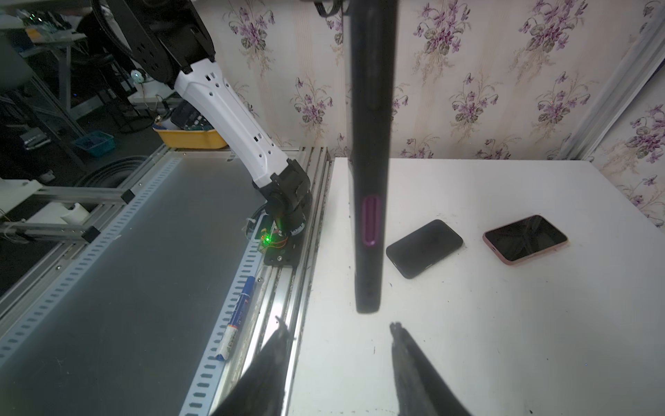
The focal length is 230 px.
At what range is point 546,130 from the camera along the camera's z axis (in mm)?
658

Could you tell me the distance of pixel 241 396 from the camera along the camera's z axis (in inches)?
2.44

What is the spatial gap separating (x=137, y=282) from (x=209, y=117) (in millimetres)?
347

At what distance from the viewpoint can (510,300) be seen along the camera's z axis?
1.312 feet

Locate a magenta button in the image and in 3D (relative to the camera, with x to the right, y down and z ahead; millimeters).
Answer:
(370, 223), at (11, 5, 73)

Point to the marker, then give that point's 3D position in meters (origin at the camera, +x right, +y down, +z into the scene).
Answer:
(236,321), at (-0.162, 0.175, 0.381)

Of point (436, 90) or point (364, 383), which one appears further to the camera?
point (436, 90)

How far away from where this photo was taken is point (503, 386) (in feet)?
1.055

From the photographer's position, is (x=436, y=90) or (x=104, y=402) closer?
(x=104, y=402)

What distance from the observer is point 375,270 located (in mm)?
84

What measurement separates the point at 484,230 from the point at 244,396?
1.835 ft

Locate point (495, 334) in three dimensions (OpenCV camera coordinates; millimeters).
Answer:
(252, 187, 365)

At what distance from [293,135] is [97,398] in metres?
0.656

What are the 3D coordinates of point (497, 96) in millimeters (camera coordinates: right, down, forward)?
(430, -270, 614)

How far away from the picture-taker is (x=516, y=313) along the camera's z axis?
1.264 ft

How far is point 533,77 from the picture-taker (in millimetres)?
577

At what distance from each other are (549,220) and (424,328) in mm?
386

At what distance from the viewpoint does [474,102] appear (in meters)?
0.631

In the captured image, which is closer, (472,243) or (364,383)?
(364,383)
